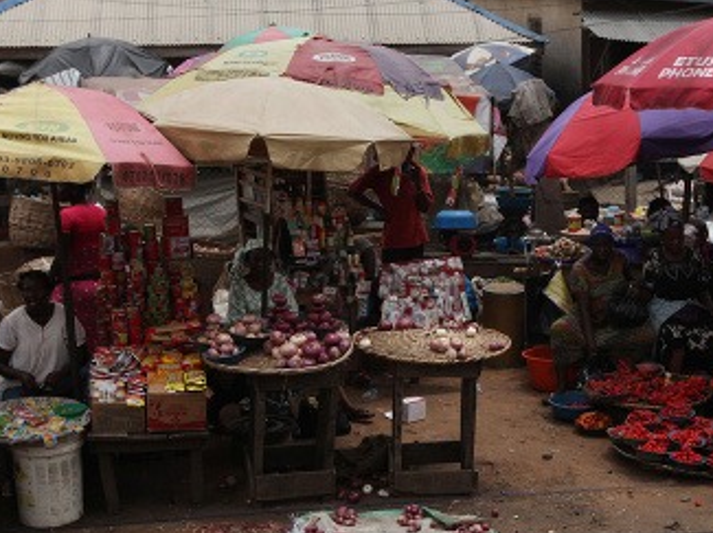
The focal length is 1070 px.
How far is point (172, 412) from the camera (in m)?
6.512
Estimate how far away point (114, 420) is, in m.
6.441
